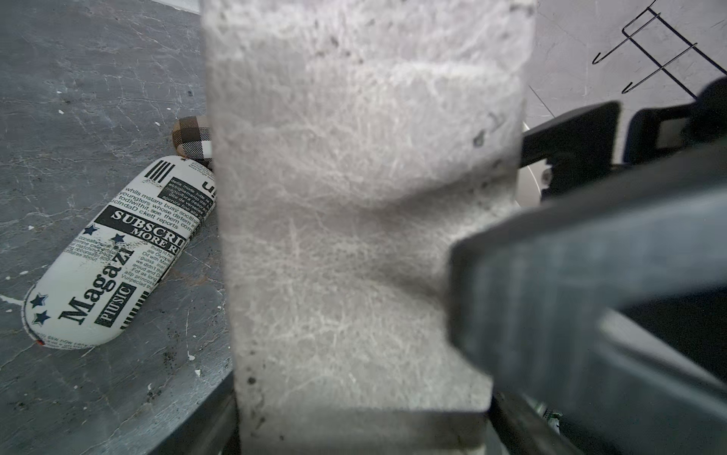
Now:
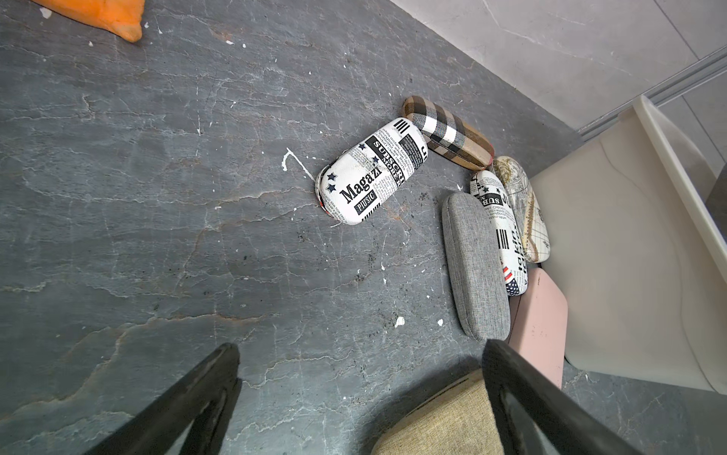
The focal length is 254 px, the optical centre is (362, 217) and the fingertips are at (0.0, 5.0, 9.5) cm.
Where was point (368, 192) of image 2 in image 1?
[116, 289]
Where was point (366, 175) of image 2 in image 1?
[104, 269]
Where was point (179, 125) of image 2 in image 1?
out of view
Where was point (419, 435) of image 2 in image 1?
out of view
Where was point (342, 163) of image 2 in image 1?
[55, 271]
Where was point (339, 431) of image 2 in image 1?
out of view
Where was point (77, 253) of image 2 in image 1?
out of view
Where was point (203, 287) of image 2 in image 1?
out of view
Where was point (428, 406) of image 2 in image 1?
out of view
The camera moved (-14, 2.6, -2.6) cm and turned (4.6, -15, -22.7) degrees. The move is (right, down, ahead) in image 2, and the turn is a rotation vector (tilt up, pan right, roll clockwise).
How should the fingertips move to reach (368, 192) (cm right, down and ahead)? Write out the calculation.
Same point in image 1: (116, 289)
Lens distortion: small
Corrected for the turn = (116, 289) rotated by (-4.6, 15, 22.7) degrees = (208, 223)
Disparity in x = 208 - 368 = -160 px
Pixels from centre = 208 - 362 = -154 px
Depth = (focal length · move right - pixels from centre · move ahead) / disparity = (254 · (-14) - (-154) · (-2.6)) / (-160) = (-3556 - 400.4) / (-160) = -3956.4 / (-160) = 24.7 cm
Right of the camera = (x - centre x) · depth / focal length = (368 - 362) · 24.7 / 254 = 0.6 cm
Down from the camera = (y - centre y) · depth / focal length = (192 - 217) · 24.7 / 254 = -2.4 cm
From the fingertips = (right, down, depth) - fingertips = (0.6, -2.4, 24.7) - (0.0, 5.0, 9.5) = (0.6, -7.4, 15.2) cm
Between the fingers? no
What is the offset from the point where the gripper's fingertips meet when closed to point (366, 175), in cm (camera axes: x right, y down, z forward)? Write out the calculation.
Same point in image 1: (104, 269)
Lens distortion: small
Corrected for the turn = (104, 269) rotated by (-4.6, 15, 22.7) degrees = (208, 205)
Disparity in x = 208 - 366 = -158 px
Pixels from centre = 208 - 362 = -154 px
Depth = (focal length · move right - pixels from centre · move ahead) / disparity = (254 · (-14) - (-154) · (-2.6)) / (-158) = (-3556 - 400.4) / (-158) = -3956.4 / (-158) = 25.0 cm
Right of the camera ≈ 0.4 cm
Down from the camera ≈ -3.9 cm
From the fingertips = (right, down, depth) - fingertips = (0.4, -3.9, 25.0) - (0.0, 5.0, 9.5) = (0.4, -8.9, 15.5) cm
Between the fingers? no
